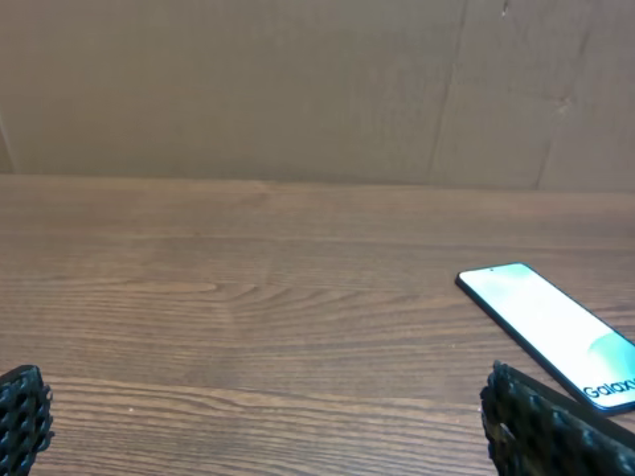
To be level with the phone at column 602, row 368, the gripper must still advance 16.0 cm.
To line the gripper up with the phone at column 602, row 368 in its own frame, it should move 24.6 cm to the right and 14.2 cm down.
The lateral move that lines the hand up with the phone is 24.6 cm to the right.
